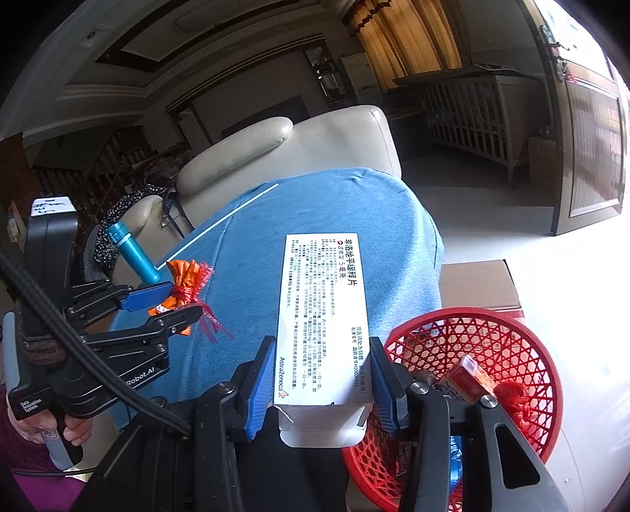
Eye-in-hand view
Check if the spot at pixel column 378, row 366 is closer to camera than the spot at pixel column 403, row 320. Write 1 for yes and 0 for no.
1
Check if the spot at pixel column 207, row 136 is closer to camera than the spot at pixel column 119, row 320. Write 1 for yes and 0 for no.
0
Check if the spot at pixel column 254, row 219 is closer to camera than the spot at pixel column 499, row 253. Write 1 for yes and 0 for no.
1
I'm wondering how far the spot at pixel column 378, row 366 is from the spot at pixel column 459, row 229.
54.6 inches.
